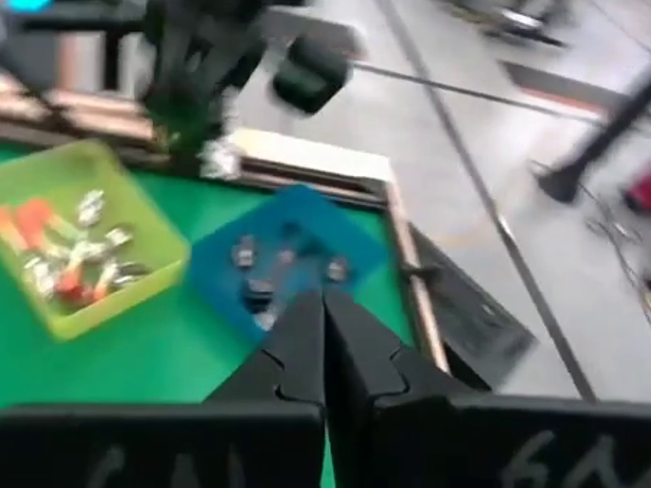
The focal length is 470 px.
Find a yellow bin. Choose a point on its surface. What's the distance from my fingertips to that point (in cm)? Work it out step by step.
Where the fingertips would meet: at (313, 311), depth ≈ 10.9 cm
Yellow bin: at (54, 175), depth ≈ 67.7 cm
Ahead = object depth − fingertip depth = 67.7 − 10.9 = 56.8 cm
Right of the fingertips ≈ -32.0 cm
Down from the fingertips ≈ -10.0 cm
Total distance = √(ahead² + right² + down²) = √(56.8² + (-32.0)² + (-10.0)²) = 66.0 cm
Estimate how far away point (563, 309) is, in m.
2.090
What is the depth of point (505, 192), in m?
2.666
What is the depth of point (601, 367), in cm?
190.5
